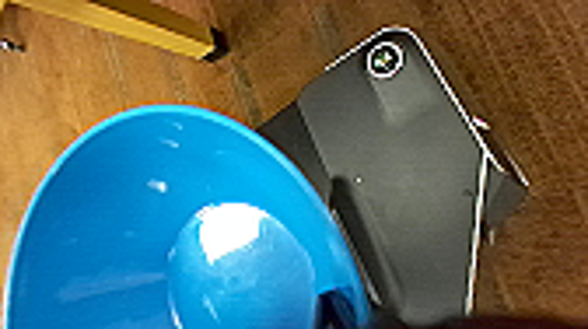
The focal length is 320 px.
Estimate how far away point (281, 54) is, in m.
0.918
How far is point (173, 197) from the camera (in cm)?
18.0
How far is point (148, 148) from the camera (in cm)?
16.1
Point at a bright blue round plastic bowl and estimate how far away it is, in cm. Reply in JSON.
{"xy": [180, 236], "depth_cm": 19.0}
